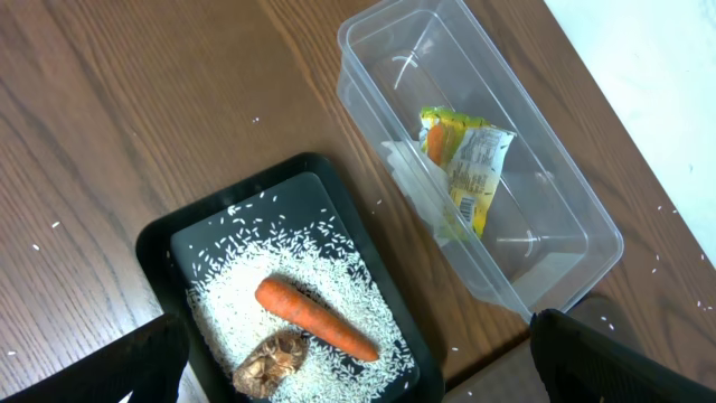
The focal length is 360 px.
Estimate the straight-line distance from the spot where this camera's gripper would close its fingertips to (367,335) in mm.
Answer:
293

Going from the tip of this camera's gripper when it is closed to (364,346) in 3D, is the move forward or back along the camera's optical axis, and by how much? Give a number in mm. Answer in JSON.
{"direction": "forward", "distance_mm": 258}

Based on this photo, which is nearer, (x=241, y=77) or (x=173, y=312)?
(x=173, y=312)

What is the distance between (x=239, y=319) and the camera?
346 mm

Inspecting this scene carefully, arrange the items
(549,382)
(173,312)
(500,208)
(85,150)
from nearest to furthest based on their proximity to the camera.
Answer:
(549,382), (173,312), (85,150), (500,208)

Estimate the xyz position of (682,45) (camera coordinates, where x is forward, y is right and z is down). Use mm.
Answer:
(395, 354, -172)

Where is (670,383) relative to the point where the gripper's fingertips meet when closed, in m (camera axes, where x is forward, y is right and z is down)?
(-0.036, 0.052, -0.004)

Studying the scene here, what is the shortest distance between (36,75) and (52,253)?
0.172 meters

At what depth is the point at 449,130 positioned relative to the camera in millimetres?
362

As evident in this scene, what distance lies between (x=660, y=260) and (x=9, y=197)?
0.729 m

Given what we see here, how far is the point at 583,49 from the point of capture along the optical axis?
0.488 m

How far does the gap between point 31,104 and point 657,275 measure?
28.77 inches

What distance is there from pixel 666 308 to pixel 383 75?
464 millimetres

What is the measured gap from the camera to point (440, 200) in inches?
12.95

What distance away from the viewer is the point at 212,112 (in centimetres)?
37.6

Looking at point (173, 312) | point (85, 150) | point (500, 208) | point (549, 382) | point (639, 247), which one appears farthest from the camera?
point (639, 247)

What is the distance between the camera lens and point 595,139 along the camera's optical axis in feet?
1.570

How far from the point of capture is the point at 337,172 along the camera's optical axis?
39.3 cm

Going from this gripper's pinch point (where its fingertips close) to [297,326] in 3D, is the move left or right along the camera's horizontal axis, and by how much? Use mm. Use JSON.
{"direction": "left", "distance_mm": 61}

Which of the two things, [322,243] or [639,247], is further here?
[639,247]

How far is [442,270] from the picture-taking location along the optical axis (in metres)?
0.403

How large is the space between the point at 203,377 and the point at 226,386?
26 mm

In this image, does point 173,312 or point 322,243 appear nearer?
point 173,312

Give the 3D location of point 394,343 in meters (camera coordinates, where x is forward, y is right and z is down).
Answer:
(0.375, 0.035, 0.146)

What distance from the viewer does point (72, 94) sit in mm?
349

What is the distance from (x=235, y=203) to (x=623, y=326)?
0.478 metres

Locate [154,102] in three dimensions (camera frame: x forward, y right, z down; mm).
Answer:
(365, -208, -101)
